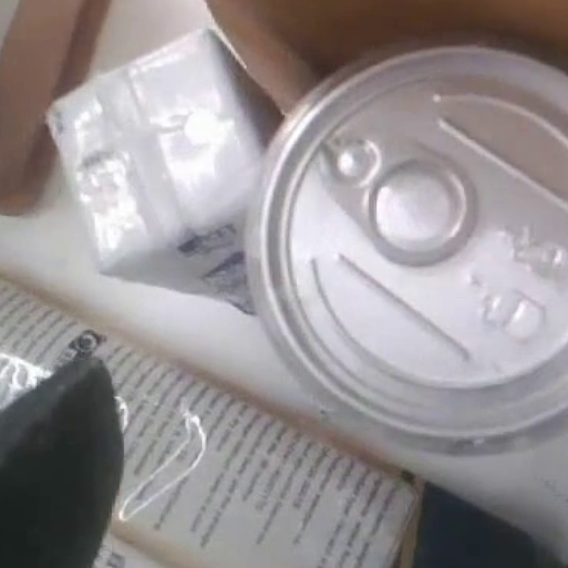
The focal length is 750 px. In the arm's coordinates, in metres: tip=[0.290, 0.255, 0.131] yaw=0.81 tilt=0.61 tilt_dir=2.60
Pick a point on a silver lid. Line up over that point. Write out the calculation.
Silver lid: at (461, 239)
Going straight down, the gripper lands at: (379, 417)
Gap right in the image ≈ 0.013 m
Gap up in the image ≈ 0.029 m
Image right, in the arm's axes = (cos(yaw), sin(yaw)) = (cos(0.81), sin(0.81)) = (0.689, 0.724)
Image up, in the arm's axes = (-sin(yaw), cos(yaw)) = (-0.724, 0.689)
Move = gap right × image right + gap up × image up = 0.013 × (0.689, 0.724) + 0.029 × (-0.724, 0.689) = (-0.012, 0.029) m
Goal = tip + move = (0.290, 0.255) + (-0.012, 0.029) = (0.278, 0.284) m
Length of the move = √((-0.012)² + 0.029²) = 0.031 m
Lined up to begin with (within 0.02 m)? 0.031 ≥ 0.02, so no
